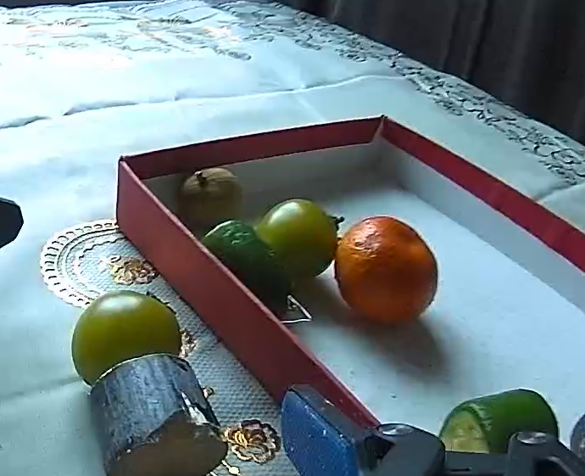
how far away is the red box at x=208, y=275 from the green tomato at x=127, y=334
0.044 metres

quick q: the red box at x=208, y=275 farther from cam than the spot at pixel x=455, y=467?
Yep

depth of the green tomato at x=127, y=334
0.192 metres

